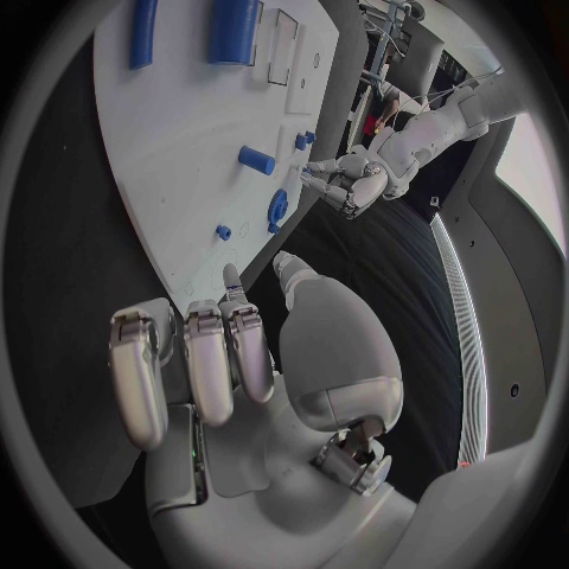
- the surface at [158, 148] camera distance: 0.074 m
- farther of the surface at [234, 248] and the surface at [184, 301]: The surface at [234, 248]
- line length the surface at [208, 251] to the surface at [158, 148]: 0.105 m
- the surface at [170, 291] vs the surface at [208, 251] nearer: The surface at [170, 291]
